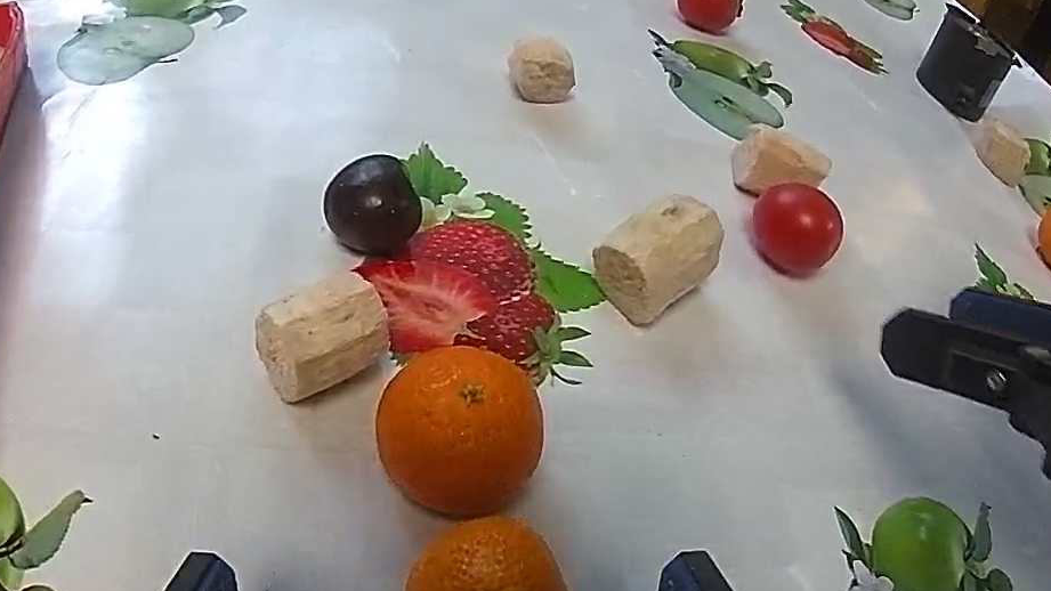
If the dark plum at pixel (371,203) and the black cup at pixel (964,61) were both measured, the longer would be the black cup.
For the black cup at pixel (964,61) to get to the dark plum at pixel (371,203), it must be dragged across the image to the left.
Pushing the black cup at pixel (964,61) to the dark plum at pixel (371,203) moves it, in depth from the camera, closer
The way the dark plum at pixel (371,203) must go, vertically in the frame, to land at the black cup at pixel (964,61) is up.
